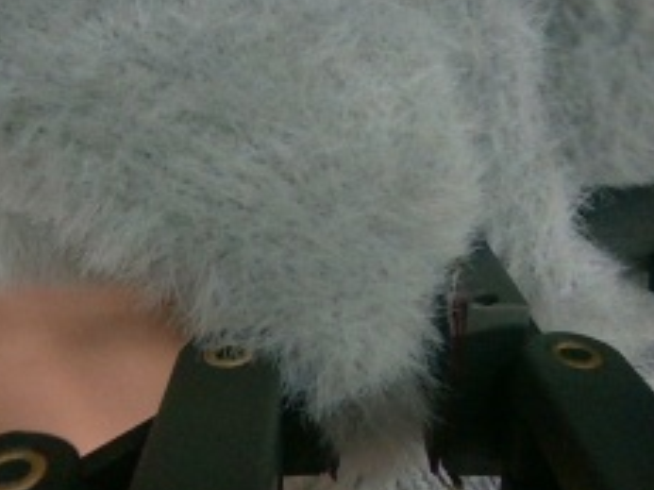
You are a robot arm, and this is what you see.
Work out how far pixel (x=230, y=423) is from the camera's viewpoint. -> 6.4 cm
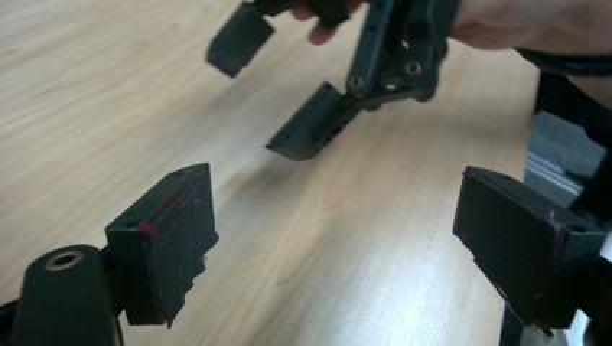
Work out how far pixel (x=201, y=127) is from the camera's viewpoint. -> 23.6 cm
